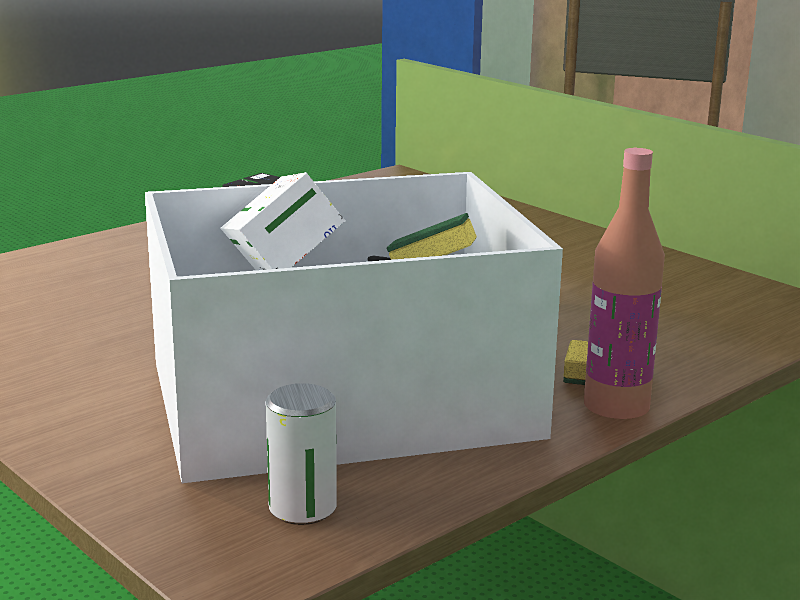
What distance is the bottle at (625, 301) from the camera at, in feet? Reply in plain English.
The distance between the camera and the bottle at (625, 301) comes out to 4.4 ft.
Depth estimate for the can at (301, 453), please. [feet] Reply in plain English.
The distance from the camera to the can at (301, 453) is 3.8 ft.
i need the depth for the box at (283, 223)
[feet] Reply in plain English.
The box at (283, 223) lies at roughly 4.3 ft from the camera.
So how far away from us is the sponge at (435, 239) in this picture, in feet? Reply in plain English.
Seen from the camera, the sponge at (435, 239) lies at a depth of 4.5 ft.
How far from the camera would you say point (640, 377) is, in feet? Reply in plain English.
From the look of it, point (640, 377) is 4.5 ft from the camera.
